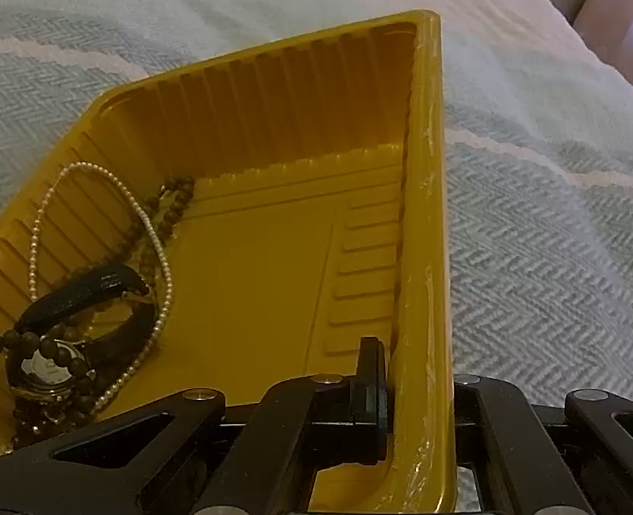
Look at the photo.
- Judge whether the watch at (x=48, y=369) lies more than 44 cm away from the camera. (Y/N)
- N
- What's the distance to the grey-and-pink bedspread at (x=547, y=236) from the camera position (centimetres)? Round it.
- Maybe 35 cm.
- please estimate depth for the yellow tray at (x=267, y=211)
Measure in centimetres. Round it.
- It's about 28 cm away.
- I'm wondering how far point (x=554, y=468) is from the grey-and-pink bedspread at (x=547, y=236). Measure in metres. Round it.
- Approximately 0.31 m.
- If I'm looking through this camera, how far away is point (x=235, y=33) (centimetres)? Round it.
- Its depth is about 48 cm.
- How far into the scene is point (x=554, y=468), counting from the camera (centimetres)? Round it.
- Roughly 7 cm.
